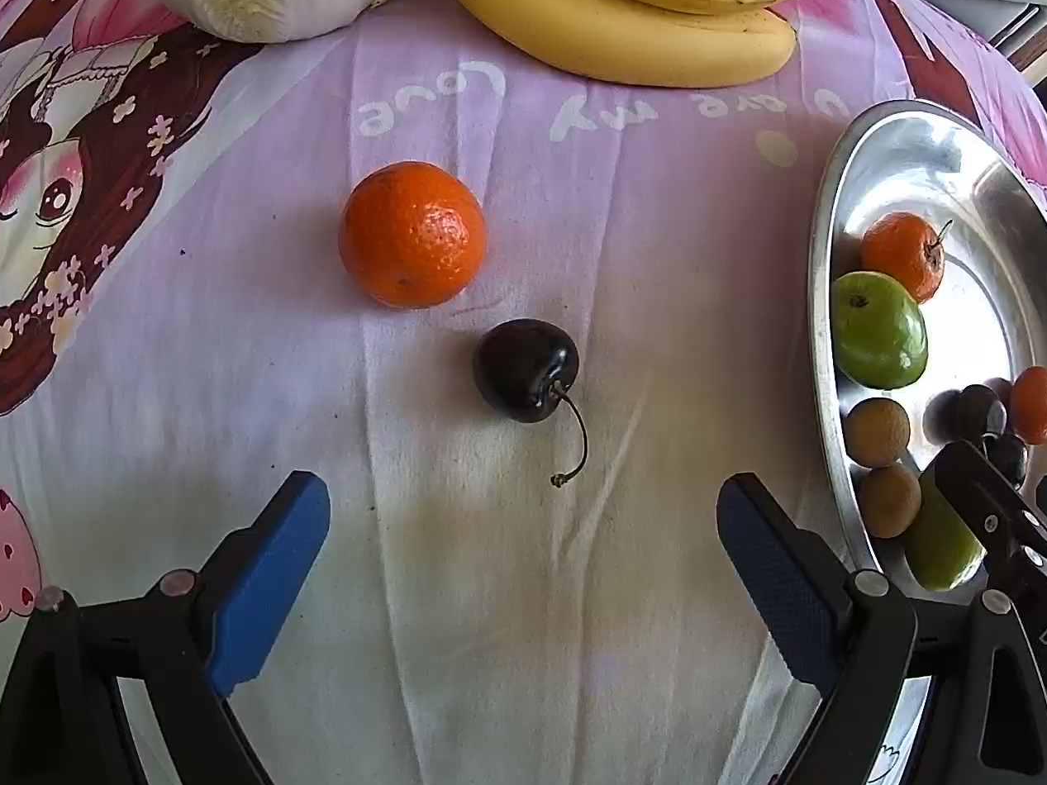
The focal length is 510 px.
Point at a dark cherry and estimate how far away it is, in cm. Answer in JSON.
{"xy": [527, 372], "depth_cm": 12.8}
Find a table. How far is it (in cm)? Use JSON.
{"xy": [522, 638], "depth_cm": 12.4}
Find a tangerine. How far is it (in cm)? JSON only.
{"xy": [411, 234], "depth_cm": 11.7}
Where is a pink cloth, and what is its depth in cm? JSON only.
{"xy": [604, 168], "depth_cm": 16.1}
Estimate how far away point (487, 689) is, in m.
0.118
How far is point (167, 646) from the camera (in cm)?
5.0
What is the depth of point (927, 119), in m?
0.150
